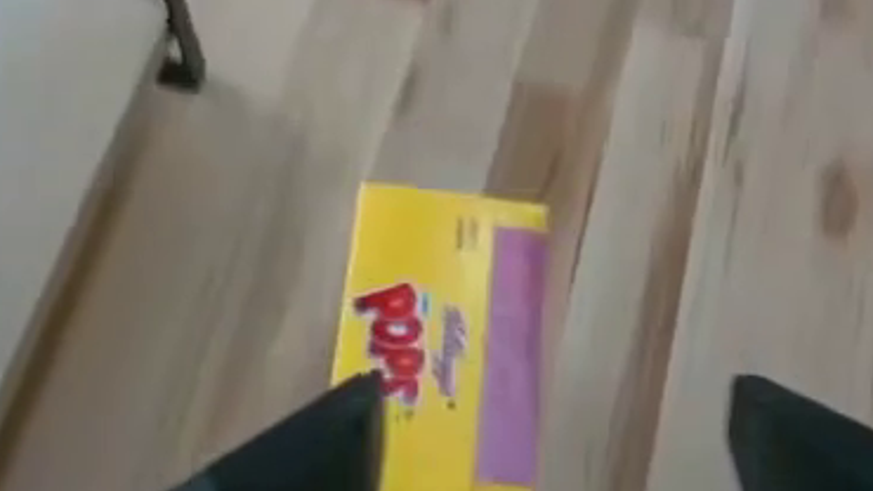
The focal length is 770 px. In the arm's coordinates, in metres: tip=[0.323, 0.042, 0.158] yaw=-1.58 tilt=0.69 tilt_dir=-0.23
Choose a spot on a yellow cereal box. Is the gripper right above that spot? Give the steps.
Yellow cereal box: at (447, 350)
Going straight down, the gripper lands at: (508, 448)
Error right in the picture: about -0.013 m
Error up in the picture: about 0.020 m
Picture right, in the arm's axes = (cos(yaw), sin(yaw)) = (cos(-1.58), sin(-1.58)) = (-0.009, -1.000)
Picture up, in the arm's axes = (-sin(yaw), cos(yaw)) = (1.000, -0.009)
Move = error right * picture right + error up * picture up = -0.013 * (-0.009, -1.000) + 0.020 * (1.000, -0.009) = (0.020, 0.013) m
Target = tip + move = (0.323, 0.042) + (0.020, 0.013) = (0.343, 0.055) m
Distance to move = sqrt(0.020^2 + 0.013^2) = 0.024 m
Lined up (within 0.02 m)? 0.024 >= 0.02, so no
